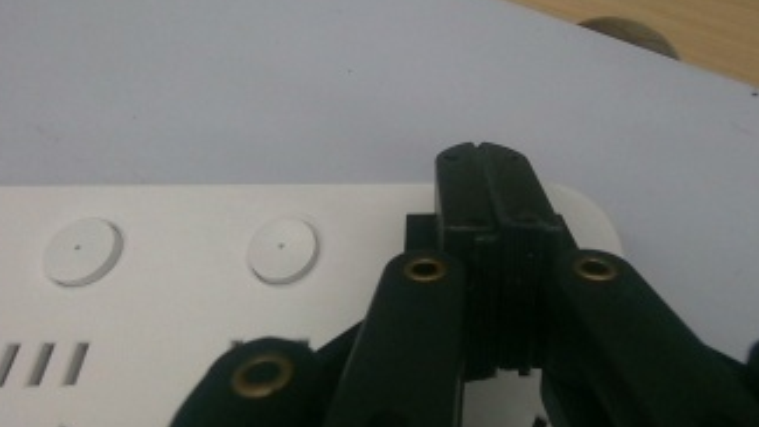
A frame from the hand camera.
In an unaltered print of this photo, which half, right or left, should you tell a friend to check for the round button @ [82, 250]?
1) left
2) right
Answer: 1) left
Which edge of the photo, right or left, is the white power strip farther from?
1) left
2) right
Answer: 2) right
